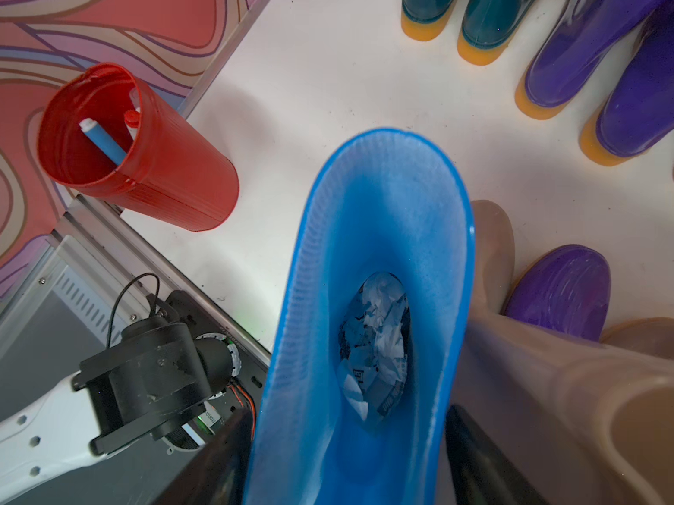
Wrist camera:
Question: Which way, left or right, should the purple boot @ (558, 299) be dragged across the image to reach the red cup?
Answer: Left

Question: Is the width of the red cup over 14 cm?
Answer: Nope

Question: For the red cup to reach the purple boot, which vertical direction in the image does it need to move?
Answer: Down

